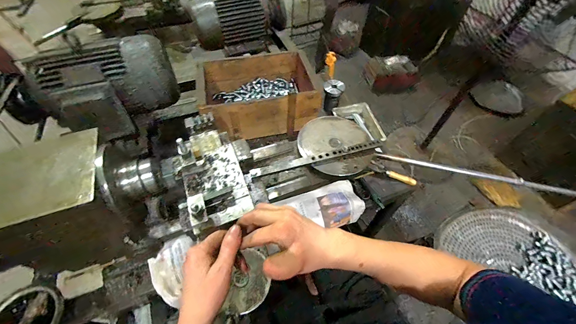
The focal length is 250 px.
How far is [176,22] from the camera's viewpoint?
112.9 centimetres

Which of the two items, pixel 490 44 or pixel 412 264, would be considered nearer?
pixel 412 264

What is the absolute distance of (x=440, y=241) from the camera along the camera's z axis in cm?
68.8

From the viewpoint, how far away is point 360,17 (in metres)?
2.51

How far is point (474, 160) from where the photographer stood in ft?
5.65

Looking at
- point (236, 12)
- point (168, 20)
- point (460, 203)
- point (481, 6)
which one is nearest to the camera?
point (236, 12)

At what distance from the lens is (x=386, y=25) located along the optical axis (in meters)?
2.48

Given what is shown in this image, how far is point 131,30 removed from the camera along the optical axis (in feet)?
3.60

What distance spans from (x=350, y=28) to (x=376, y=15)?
28.7 centimetres

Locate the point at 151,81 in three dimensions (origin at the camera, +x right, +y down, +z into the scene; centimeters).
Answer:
(-35.5, -20.8, 64.8)

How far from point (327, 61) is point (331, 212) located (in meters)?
0.66

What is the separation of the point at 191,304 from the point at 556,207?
225.8cm

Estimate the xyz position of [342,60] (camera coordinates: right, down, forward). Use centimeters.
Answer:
(51.7, -97.1, 238.2)

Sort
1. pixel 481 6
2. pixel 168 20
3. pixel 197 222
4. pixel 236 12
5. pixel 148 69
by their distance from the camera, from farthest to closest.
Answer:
pixel 481 6 → pixel 168 20 → pixel 236 12 → pixel 148 69 → pixel 197 222

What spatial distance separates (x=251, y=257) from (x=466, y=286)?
31.5 centimetres

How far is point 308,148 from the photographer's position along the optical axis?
0.63 m

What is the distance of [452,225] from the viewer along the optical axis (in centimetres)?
70.9

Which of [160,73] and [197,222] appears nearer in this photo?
[197,222]

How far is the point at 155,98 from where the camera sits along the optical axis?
66.2 centimetres

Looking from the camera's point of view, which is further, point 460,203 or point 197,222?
point 460,203

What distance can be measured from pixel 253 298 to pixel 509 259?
2.294 feet

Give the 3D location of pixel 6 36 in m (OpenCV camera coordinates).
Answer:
(-0.755, -0.337, 0.667)

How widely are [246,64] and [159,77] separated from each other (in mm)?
307
